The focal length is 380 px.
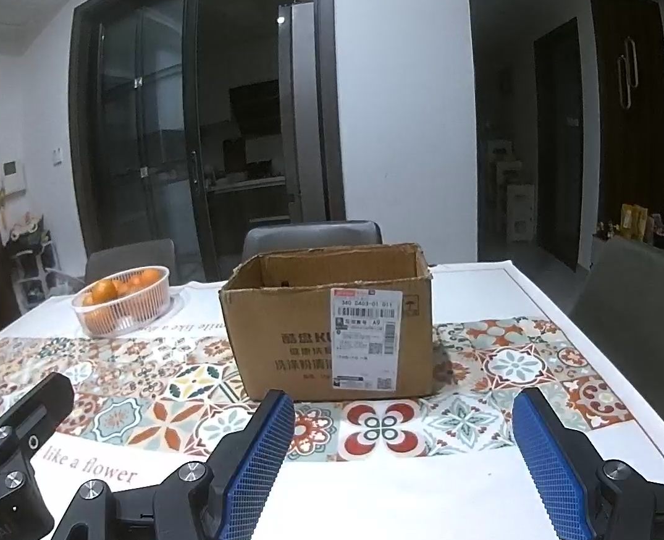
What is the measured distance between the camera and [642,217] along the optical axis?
181.8cm

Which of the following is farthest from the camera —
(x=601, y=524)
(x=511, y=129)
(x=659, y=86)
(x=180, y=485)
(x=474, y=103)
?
(x=511, y=129)

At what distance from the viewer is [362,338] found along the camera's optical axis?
1.317 ft

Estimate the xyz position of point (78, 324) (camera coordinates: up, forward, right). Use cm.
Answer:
(-11.9, 79.0, -64.0)

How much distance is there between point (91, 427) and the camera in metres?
0.42

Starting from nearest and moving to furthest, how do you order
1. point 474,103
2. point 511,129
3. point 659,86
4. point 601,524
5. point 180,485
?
point 601,524 < point 180,485 < point 474,103 < point 659,86 < point 511,129

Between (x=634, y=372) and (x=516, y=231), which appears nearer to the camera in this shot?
(x=634, y=372)

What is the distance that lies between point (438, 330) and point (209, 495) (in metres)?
0.54

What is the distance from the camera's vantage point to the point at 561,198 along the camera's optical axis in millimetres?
2838

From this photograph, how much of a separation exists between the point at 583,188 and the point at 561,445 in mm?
2998

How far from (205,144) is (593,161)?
3.61 m

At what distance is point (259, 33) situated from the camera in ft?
10.71

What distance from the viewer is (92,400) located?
48.0 centimetres

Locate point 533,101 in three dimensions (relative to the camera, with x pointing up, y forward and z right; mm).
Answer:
(1670, 3034, 1857)

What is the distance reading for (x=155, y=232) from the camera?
6.407 feet

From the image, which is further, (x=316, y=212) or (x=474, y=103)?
(x=316, y=212)

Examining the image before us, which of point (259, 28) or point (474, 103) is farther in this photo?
point (259, 28)

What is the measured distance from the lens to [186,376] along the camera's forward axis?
531mm

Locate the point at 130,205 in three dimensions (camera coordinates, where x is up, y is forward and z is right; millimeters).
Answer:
(369, 1922, -1151)

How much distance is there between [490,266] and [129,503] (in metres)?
0.85

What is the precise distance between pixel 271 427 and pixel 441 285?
684mm

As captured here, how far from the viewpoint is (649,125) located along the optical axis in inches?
72.73

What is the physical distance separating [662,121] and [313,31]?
2.44 metres
